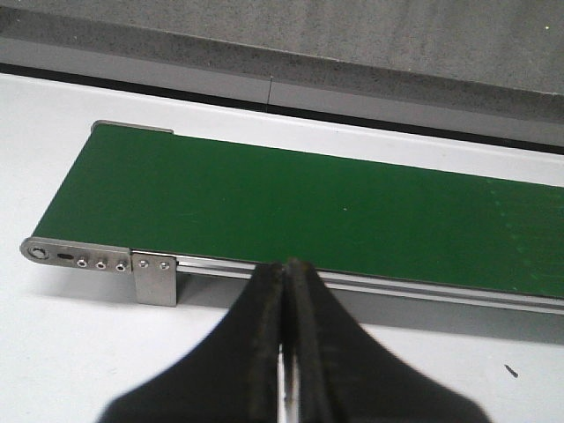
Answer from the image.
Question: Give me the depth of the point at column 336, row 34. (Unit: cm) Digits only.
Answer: 60.1

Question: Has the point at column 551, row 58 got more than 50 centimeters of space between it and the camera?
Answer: Yes.

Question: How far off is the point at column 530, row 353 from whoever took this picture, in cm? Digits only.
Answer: 39.8

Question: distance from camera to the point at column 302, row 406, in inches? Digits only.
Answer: 3.0

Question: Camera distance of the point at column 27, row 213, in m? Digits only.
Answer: 0.426

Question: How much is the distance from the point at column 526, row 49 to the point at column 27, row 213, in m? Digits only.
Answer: 0.713

